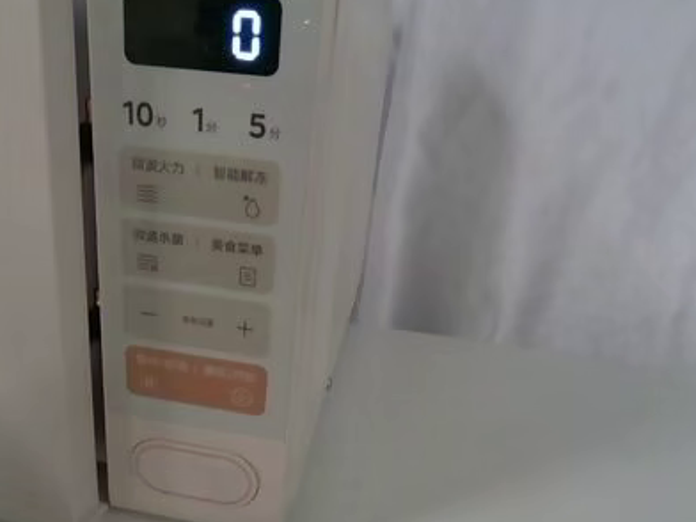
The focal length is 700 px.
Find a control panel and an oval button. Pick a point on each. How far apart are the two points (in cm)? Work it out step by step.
Control panel: at (199, 224), depth ≈ 25.3 cm
Oval button: at (196, 471), depth ≈ 30.4 cm
Difference across the image ≈ 9.9 cm
Depth difference = 30.4 - 25.3 = 5.1 cm
Distance = √(difference across the image² + depth difference²) = √(9.9² + 5.1²) = 11.1 cm
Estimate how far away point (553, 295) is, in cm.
59.3
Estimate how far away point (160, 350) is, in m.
0.28
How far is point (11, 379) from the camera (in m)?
0.29
